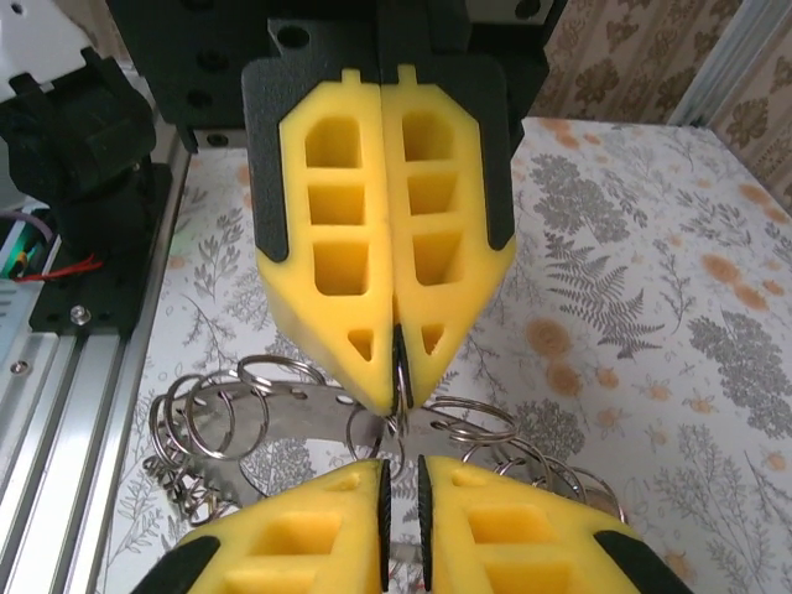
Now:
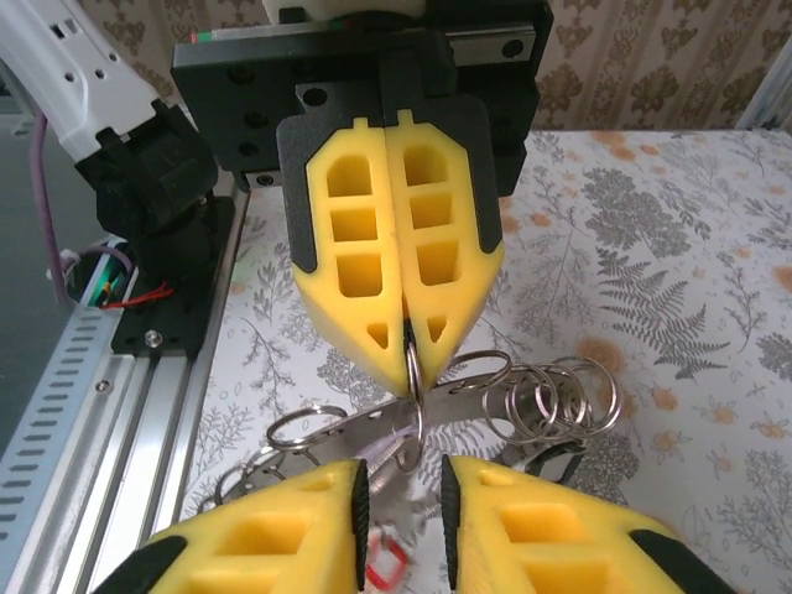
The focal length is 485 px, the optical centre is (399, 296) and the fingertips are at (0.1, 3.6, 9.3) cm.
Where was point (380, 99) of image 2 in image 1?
[376, 48]
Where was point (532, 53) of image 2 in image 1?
[548, 17]
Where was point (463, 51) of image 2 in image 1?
[474, 3]
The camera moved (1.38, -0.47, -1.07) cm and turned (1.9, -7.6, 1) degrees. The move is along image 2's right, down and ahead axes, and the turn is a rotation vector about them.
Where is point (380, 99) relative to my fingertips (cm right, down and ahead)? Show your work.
Match in image 1: (376, 48)
Lens distortion: small
Corrected for the turn = (376, 48) rotated by (-1.9, 7.6, -1) degrees = (436, 67)
Parallax in x = 436 − 380 = 56 px
Pixels from centre = 436 − 399 = 37 px
Depth = (focal length × move right − pixels from centre × move ahead) / parallax = (485 × 1.38 − 37 × (-1.07)) / 56 = (669.3 − (-39.59)) / 56 = 708.89 / 56 = 12.7 cm
Right of the camera = (x − centre x) × depth / focal length = (380 − 399) × 12.7 / 485 = -0.5 cm
Down from the camera = (y − centre y) × depth / focal length = (99 − 296) × 12.7 / 485 = -5.2 cm
Offset = (right, down, depth) − fingertips = (-0.5, -5.2, 12.7) − (0.1, 3.6, 9.3) = (-0.6, -8.8, 3.4) cm
Is that point where the fingertips would close? no
